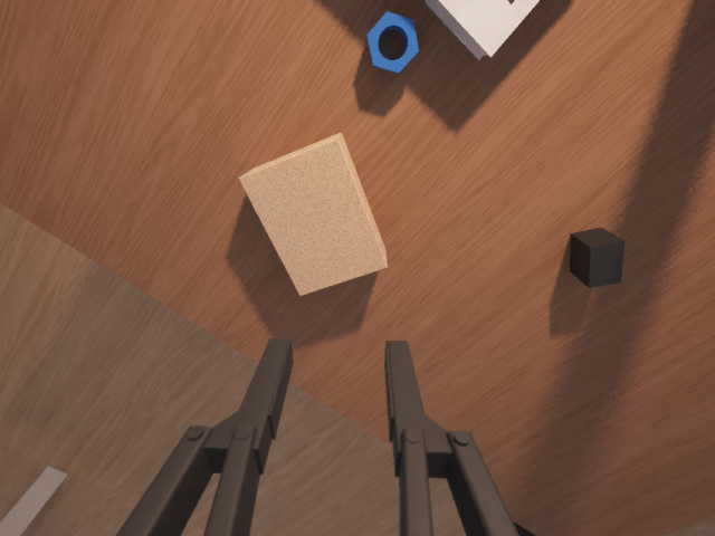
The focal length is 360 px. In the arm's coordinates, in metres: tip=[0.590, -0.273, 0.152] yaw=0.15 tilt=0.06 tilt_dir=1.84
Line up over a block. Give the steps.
Block: at (597, 257)
Spot straight below the gripper: (353, 215)
Error right in the image ≈ 0.239 m
Error up in the image ≈ -0.043 m
Image right, in the arm's axes = (cos(yaw), sin(yaw)) = (cos(0.15), sin(0.15)) = (0.989, 0.149)
Image up, in the arm's axes = (-sin(yaw), cos(yaw)) = (-0.149, 0.989)
Move = error right · image right + error up · image up = 0.239 · (0.989, 0.149) + (-0.043) · (-0.149, 0.989) = (0.243, -0.007) m
New position = tip + move = (0.590, -0.273) + (0.243, -0.007) = (0.833, -0.280) m
Distance to move = √(0.243² + (-0.007)²) = 0.243 m
Lined up before the move (within 0.02 m)? 0.243 ≥ 0.02, so no
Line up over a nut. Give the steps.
Nut: at (406, 32)
Spot straight below the gripper: (353, 215)
Error right in the image ≈ 0.041 m
Error up in the image ≈ 0.145 m
Image right, in the arm's axes = (cos(yaw), sin(yaw)) = (cos(0.15), sin(0.15)) = (0.989, 0.149)
Image up, in the arm's axes = (-sin(yaw), cos(yaw)) = (-0.149, 0.989)
Move = error right · image right + error up · image up = 0.041 · (0.989, 0.149) + 0.145 · (-0.149, 0.989) = (0.019, 0.150) m
New position = tip + move = (0.590, -0.273) + (0.019, 0.150) = (0.609, -0.123) m
Distance to move = √(0.019² + 0.150²) = 0.151 m
Lined up before the move (within 0.02 m)? 0.151 ≥ 0.02, so no
